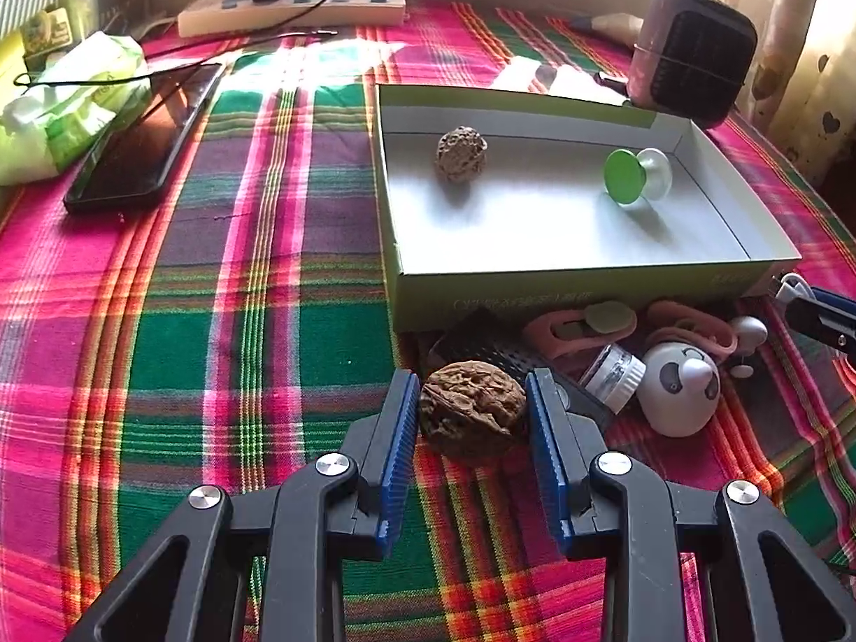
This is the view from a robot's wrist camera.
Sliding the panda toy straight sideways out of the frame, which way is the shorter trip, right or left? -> right
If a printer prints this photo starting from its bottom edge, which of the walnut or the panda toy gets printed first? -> the panda toy
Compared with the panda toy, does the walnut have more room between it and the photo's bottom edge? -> yes
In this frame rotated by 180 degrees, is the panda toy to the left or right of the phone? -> left
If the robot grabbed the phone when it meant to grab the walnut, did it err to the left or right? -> left
